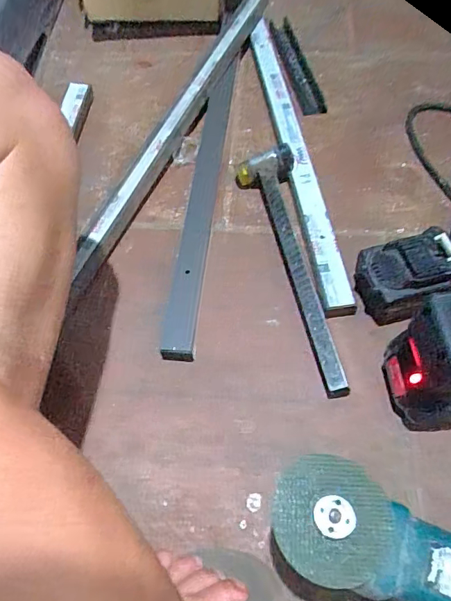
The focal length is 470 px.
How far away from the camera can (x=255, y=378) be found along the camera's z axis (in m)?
0.52

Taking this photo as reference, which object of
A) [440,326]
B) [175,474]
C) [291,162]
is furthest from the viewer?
[291,162]

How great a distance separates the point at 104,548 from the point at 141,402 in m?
0.25

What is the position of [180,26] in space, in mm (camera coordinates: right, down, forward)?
(-86, -516, 884)

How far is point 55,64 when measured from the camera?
0.89m

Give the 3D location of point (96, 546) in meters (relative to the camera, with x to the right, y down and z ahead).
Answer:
(-0.069, 0.131, 0.250)

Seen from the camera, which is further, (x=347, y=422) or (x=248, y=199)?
(x=248, y=199)

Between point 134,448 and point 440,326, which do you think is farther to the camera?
point 134,448

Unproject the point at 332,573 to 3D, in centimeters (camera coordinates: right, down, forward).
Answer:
(7.6, 19.3, 33.2)

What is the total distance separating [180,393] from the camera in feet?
1.68

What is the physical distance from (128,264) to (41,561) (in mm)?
406

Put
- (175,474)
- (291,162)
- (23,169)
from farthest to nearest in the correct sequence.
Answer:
1. (291,162)
2. (175,474)
3. (23,169)

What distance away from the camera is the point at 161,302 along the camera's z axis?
567mm

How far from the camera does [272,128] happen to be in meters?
0.72

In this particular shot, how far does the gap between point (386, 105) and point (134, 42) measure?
464mm

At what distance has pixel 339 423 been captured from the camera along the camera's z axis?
48.0cm

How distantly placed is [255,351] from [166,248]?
0.607 feet

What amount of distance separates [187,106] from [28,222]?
0.45 meters

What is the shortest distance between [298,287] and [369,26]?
2.240ft

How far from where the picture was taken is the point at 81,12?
2.908ft

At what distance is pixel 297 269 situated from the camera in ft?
1.88

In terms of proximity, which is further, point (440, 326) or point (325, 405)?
point (325, 405)

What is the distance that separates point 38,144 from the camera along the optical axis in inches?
14.06
